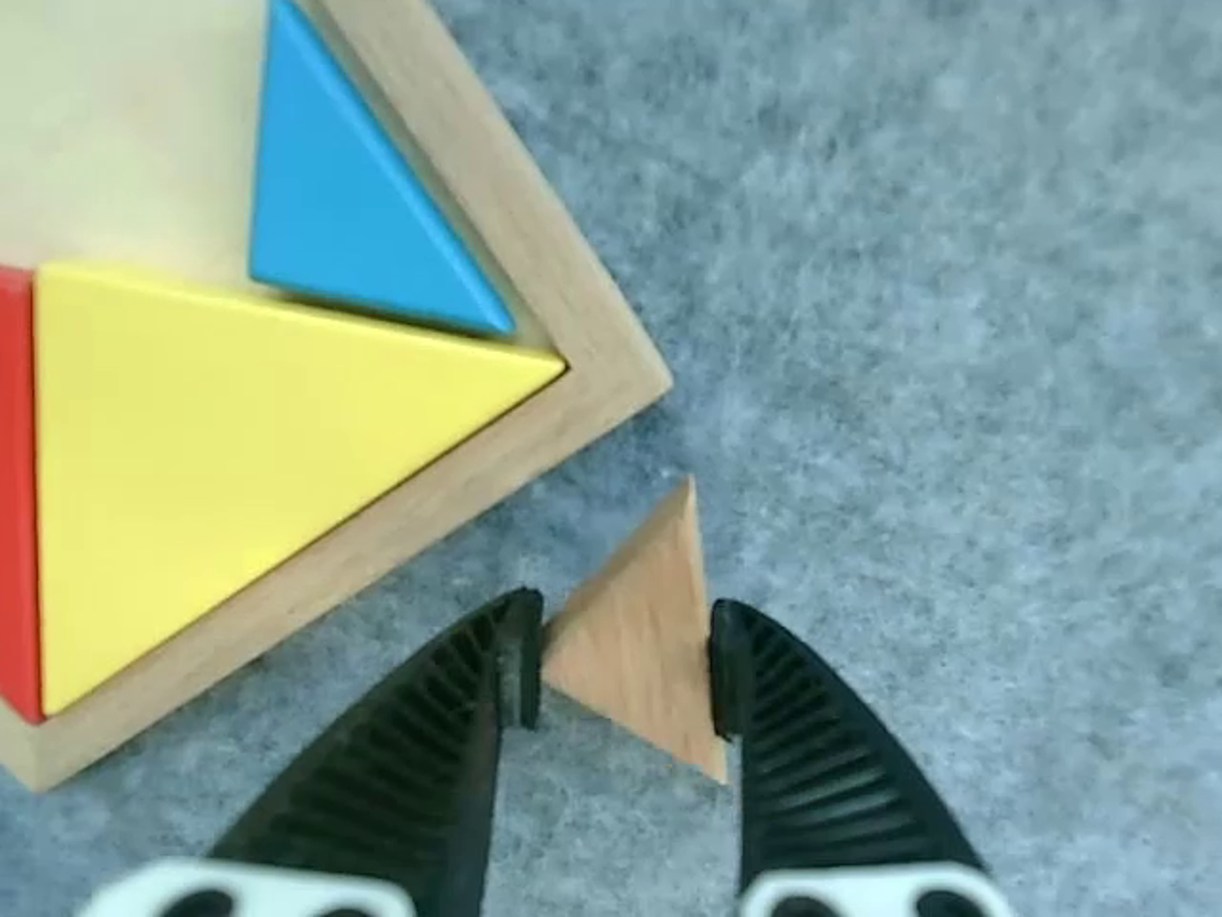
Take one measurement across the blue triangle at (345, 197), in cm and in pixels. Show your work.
Real size: about 2.4 cm
Edges: (250, 264), (404, 157)
Size in pixels = sqrt((404 - 250)^2 + (264 - 157)^2) = 188 px
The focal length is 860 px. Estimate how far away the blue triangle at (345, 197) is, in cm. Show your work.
Distance from the camera = focal length * real size / size in pixels = 860 * 2.4 / 188 = 11.0 cm
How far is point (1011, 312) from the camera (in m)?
0.12
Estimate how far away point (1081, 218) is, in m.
0.12
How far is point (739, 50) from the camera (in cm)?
11.2
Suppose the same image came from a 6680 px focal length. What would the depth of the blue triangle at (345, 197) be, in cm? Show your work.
Distance from the camera = focal length * real size / size in pixels = 6680 * 2.4 / 188 = 85.3 cm
